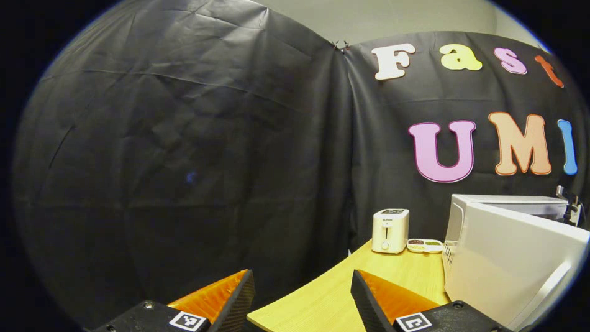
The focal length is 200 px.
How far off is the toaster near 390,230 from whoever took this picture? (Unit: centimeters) 63.5 centimeters
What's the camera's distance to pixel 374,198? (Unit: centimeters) 92.3 centimeters
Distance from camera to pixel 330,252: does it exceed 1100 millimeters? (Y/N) N
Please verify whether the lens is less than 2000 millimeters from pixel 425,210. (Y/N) Y
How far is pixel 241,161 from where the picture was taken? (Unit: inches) 22.1 inches
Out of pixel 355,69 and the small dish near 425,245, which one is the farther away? Pixel 355,69
